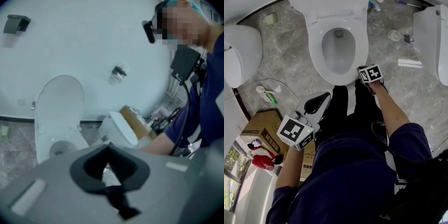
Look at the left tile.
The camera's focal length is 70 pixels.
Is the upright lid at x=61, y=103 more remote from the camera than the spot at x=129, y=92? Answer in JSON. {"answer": false}
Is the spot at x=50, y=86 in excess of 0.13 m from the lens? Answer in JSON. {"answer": true}
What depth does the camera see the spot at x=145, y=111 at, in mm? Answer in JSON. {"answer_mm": 3250}
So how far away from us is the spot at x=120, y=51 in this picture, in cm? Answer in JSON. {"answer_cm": 60.0}
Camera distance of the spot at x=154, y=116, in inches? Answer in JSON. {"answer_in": 186.1}
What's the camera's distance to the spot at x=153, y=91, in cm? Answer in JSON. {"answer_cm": 198.0}
